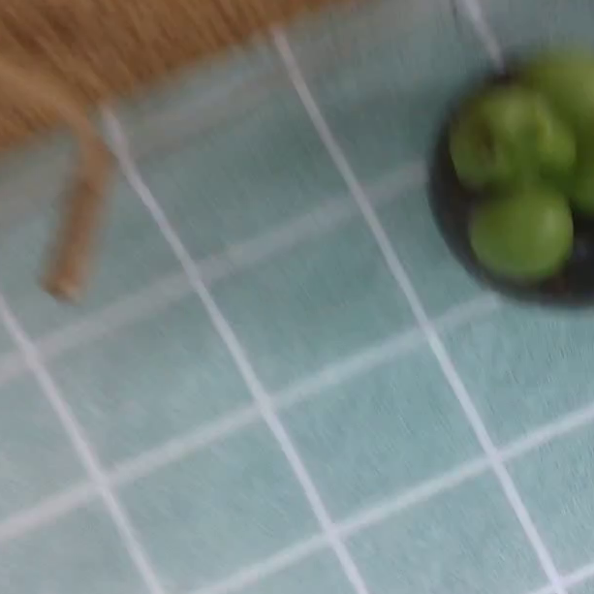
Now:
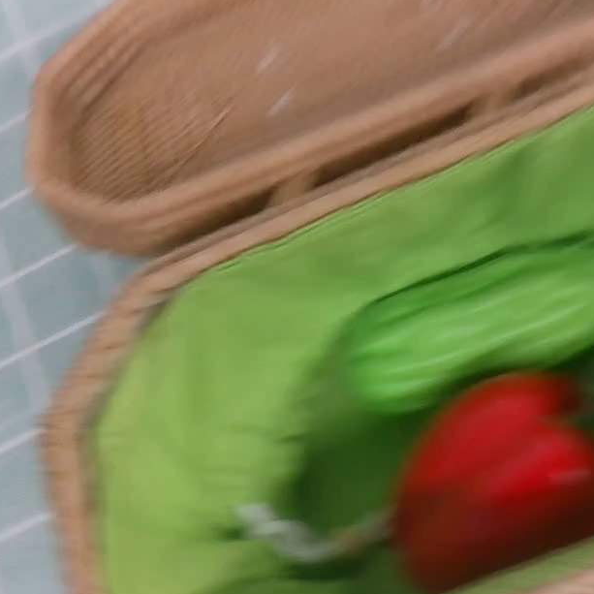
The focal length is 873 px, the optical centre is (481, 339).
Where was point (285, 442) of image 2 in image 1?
out of view
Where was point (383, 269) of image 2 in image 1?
out of view
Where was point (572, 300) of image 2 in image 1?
out of view
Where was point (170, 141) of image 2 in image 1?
out of view
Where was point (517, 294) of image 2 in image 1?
out of view
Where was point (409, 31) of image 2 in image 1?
out of view
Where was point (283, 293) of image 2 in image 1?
out of view
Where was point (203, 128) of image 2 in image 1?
out of view
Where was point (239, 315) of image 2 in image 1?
out of view
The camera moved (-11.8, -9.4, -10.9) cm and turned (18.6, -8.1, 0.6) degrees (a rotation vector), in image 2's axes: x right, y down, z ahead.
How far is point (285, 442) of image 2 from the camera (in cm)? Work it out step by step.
Same point in image 1: out of view, so can't triangulate
Depth by eye: about 34.5 cm
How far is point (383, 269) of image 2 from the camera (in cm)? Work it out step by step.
Same point in image 1: out of view, so can't triangulate
Depth by eye: about 32.8 cm
